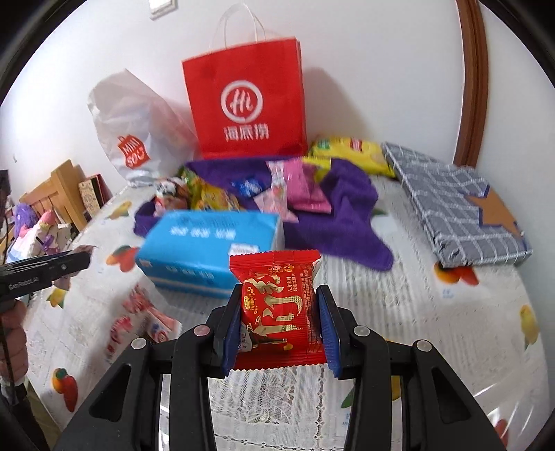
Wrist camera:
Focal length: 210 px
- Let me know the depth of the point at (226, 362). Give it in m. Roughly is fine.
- 0.07 m.
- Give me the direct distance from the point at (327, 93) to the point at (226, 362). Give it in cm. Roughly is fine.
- 53 cm.
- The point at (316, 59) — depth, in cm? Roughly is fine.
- 36 cm.
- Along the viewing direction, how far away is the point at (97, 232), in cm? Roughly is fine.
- 33 cm.
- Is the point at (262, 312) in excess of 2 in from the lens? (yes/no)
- Yes.
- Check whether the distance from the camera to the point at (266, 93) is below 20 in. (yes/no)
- Yes.
